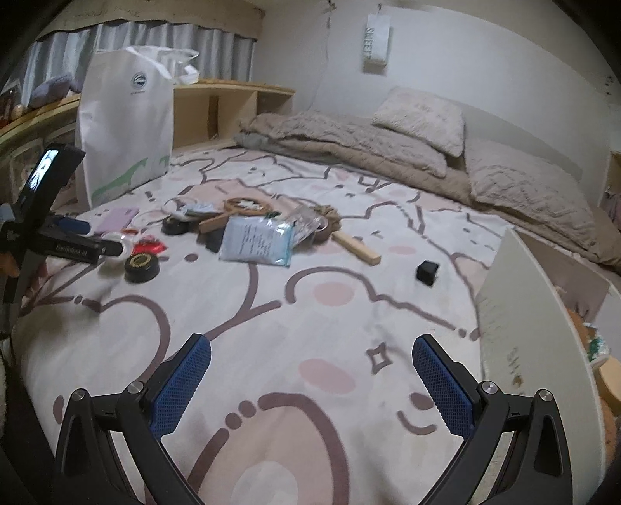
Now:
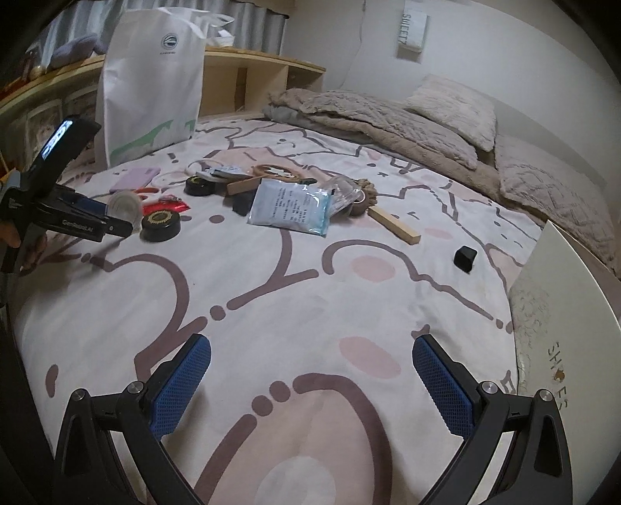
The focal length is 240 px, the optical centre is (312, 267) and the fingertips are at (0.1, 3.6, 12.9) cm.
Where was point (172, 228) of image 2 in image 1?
[152, 270]
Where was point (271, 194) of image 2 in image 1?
[238, 231]
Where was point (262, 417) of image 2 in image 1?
[233, 430]
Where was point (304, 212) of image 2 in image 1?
[269, 245]
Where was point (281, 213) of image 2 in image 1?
[248, 248]
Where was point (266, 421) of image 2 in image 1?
[236, 433]
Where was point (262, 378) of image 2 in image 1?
[233, 399]
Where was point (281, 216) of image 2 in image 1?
[248, 251]
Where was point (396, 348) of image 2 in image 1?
[352, 366]
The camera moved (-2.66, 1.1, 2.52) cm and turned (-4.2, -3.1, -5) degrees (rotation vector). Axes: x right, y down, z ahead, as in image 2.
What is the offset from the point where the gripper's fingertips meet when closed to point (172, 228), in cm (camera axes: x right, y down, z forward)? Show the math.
In image 1: (152, 270)
Lens distortion: too large to triangulate
Depth: about 22.9 cm
Right of the camera: about -15.4 cm
Down from the camera: about -4.2 cm
From the fingertips = (right, down, depth) - fingertips = (-15.4, -4.2, 22.9) - (0.1, 3.6, 12.9) = (-15.5, -7.8, 10.0) cm
Between the fingers? no
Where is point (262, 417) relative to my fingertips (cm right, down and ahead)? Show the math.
In image 1: (233, 430)
Lens distortion: too large to triangulate
Depth: about 11.5 cm
Right of the camera: about -2.9 cm
Down from the camera: about 8.5 cm
From the fingertips = (right, down, depth) - fingertips = (-2.9, 8.5, 11.5) - (0.1, 3.6, 12.9) = (-3.0, 4.9, -1.4) cm
Between the fingers? no
